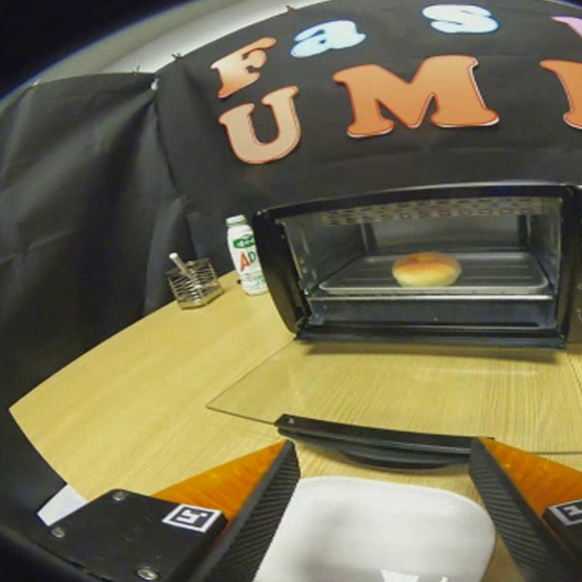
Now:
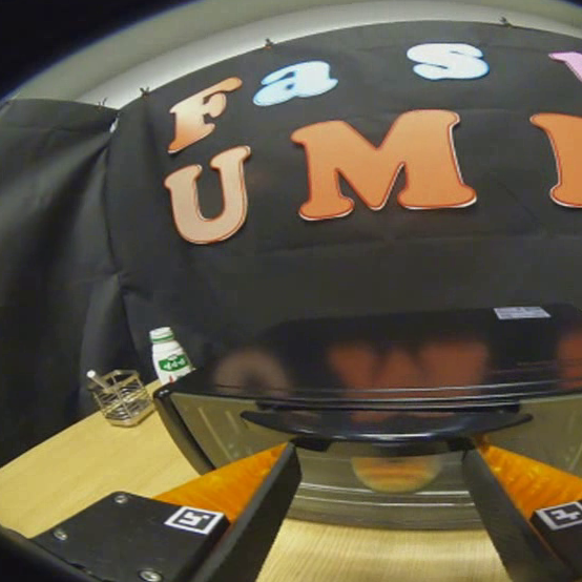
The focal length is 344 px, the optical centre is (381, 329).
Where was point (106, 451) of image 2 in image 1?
[171, 332]
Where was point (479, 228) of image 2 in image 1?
[504, 142]
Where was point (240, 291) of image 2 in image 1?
[295, 203]
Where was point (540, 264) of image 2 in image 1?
[559, 175]
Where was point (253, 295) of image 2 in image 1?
[308, 206]
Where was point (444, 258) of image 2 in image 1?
[475, 168]
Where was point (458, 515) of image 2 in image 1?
[463, 320]
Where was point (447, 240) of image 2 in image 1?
[476, 152]
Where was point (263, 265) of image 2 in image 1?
[316, 179]
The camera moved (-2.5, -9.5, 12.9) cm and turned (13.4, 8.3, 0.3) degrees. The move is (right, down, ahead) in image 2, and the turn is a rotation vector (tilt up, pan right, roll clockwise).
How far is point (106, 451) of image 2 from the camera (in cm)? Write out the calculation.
Match in image 1: (171, 332)
Lens distortion: too large to triangulate
Depth: about 43.1 cm
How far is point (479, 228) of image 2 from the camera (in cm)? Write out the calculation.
Match in image 1: (504, 142)
Lens distortion: too large to triangulate
Depth: about 70.5 cm
